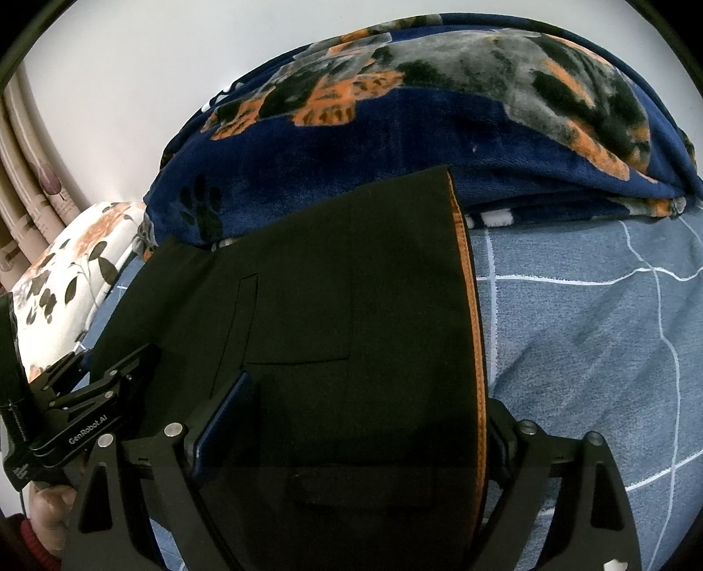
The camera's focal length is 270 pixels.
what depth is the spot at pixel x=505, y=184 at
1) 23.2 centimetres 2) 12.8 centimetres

2

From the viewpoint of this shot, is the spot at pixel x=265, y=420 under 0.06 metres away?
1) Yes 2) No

2

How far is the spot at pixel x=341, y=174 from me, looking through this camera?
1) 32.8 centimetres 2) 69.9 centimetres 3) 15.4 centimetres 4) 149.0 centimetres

3

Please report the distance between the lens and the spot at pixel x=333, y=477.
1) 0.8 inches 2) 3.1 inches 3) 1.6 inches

2

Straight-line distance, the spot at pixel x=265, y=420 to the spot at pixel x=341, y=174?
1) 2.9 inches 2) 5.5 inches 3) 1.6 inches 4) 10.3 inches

2

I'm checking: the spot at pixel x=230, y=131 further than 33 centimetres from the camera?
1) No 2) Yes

1

